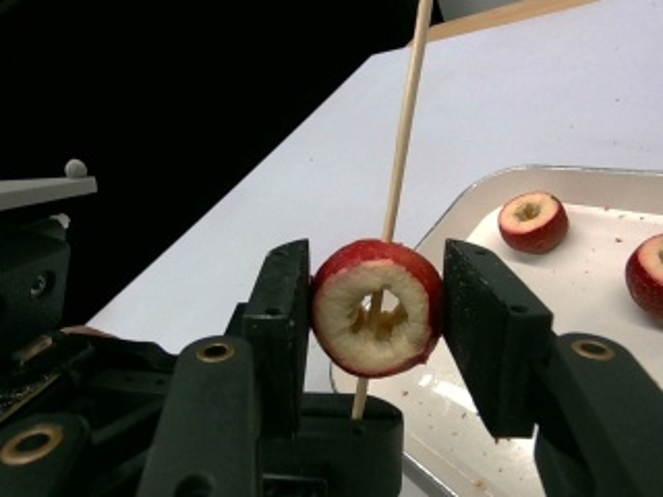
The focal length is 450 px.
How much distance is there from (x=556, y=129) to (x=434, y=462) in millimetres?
208

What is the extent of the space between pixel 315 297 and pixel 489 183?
0.183 meters

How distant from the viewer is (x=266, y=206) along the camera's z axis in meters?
0.438

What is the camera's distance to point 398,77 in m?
0.486

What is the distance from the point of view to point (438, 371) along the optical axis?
192 millimetres

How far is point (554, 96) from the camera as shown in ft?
0.962

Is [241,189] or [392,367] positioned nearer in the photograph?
[392,367]

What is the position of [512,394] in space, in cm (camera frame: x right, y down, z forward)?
(2.9, 2.3, 7.0)

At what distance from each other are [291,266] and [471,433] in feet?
0.389

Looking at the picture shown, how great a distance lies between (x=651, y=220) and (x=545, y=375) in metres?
0.159

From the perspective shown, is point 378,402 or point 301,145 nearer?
point 378,402

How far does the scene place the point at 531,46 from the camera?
363 mm

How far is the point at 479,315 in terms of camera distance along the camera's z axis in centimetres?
7.7

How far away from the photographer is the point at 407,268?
0.081 m

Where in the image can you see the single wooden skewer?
(405, 119)

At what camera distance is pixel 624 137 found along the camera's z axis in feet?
0.757

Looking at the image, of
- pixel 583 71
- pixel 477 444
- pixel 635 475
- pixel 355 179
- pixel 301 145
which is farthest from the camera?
pixel 301 145

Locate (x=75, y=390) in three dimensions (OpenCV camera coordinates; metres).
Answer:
(-0.066, 0.037, 0.116)
